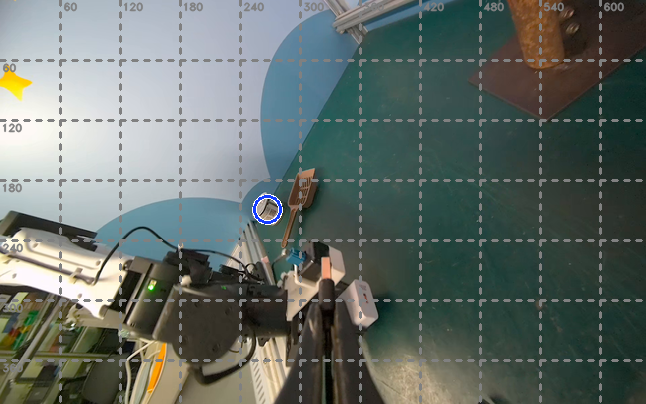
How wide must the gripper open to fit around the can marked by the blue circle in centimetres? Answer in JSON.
{"answer_cm": 9.1}
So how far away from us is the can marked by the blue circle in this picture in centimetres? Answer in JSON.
{"answer_cm": 63.7}
